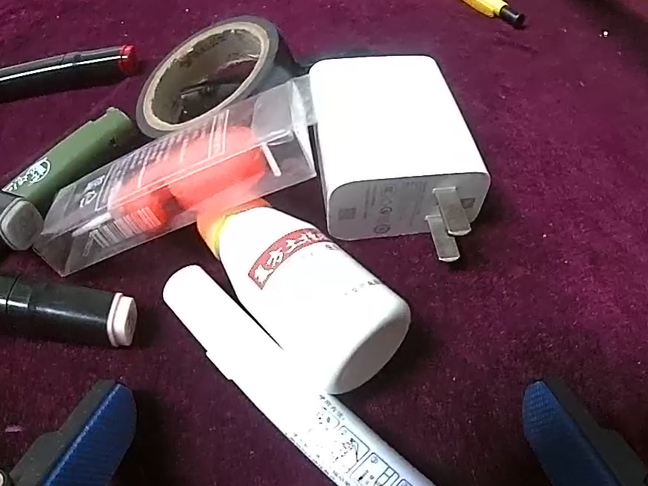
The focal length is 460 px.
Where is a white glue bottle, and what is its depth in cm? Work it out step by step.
Position in the image: (314, 298)
Endpoints: (265, 329), (336, 244)
Apparent span = sqrt((336 - 265)^2 + (329 - 244)^2) = 111 px
True span: about 2.5 cm
Distance from the camera = focal length * true span / apparent span = 460 * 2.5 / 111 = 10.4 cm
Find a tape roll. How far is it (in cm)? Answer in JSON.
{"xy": [214, 71], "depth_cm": 16.5}
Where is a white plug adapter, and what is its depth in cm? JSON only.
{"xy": [396, 156], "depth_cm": 12.1}
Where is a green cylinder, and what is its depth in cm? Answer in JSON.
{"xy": [68, 168], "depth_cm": 14.4}
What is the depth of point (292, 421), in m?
0.100
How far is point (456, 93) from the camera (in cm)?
17.7
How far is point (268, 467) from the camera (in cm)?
10.3
